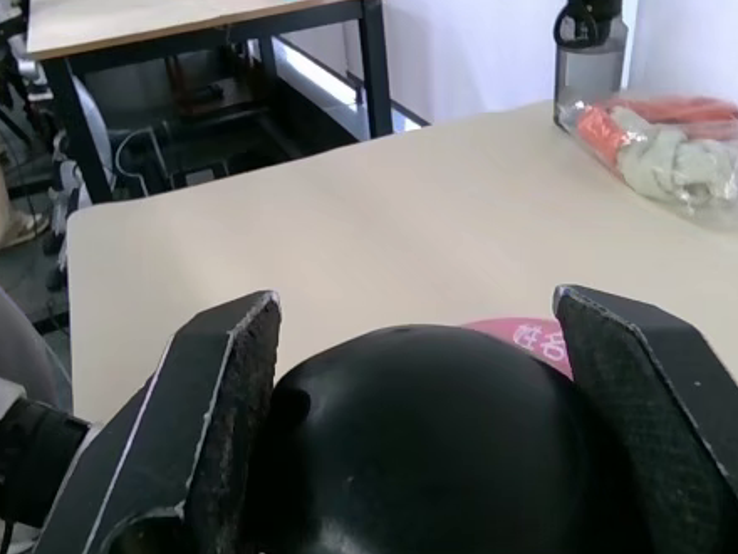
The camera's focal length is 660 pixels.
The depth of the spot at pixel (728, 42) is 80.8 cm.
In this image, the spot at pixel (66, 74) is behind the spot at pixel (601, 413) by roughly 125.9 cm.
The spot at pixel (720, 433) appears at a camera distance of 6.2 cm.
